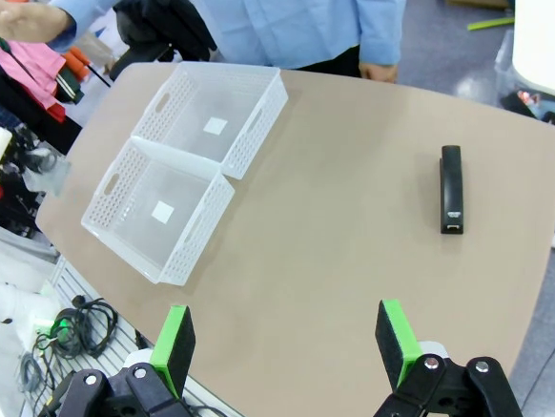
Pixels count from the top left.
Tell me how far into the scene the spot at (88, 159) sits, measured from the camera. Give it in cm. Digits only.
87.5

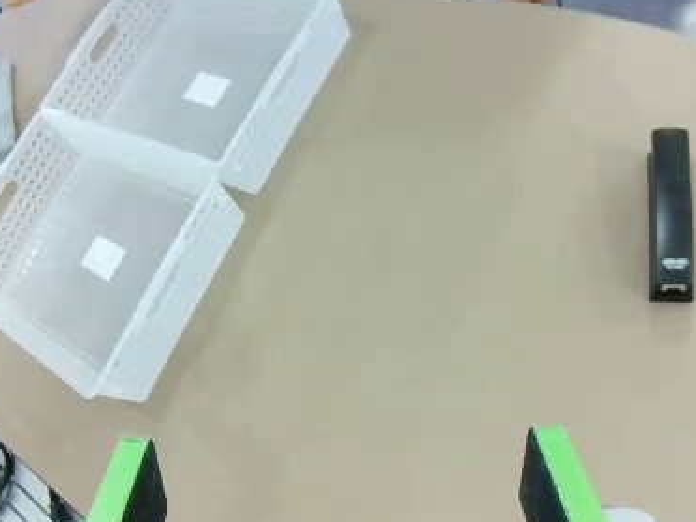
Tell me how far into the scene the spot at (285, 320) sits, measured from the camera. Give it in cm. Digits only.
55.3

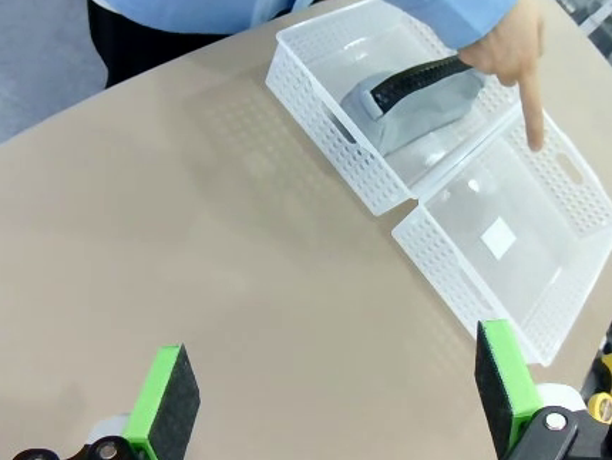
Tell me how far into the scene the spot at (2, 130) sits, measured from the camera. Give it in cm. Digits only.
129.2

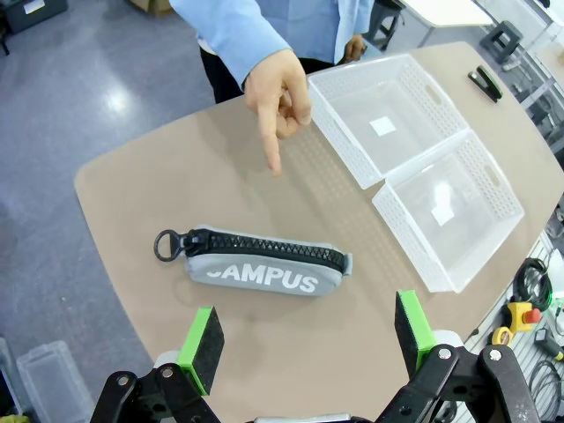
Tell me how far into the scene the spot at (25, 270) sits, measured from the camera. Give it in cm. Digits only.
109.8

